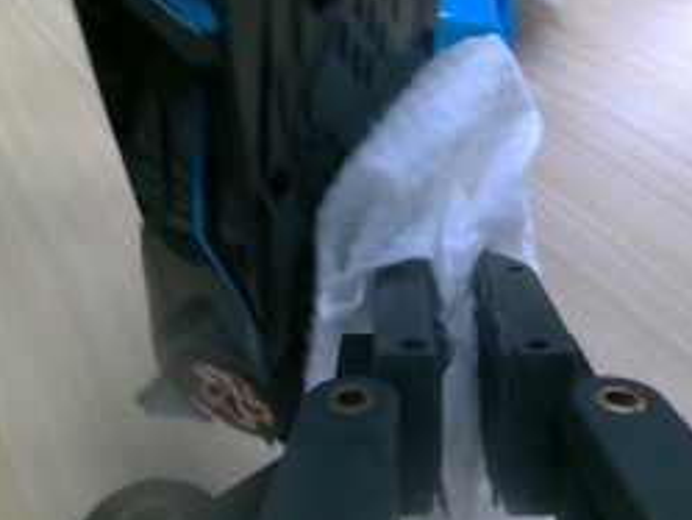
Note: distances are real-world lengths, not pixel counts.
line length the spot at pixel 129,6 to the spot at pixel 537,424: 71 millimetres.
depth to the spot at pixel 93,201: 267 millimetres.
depth at the spot at pixel 129,6: 76 millimetres.
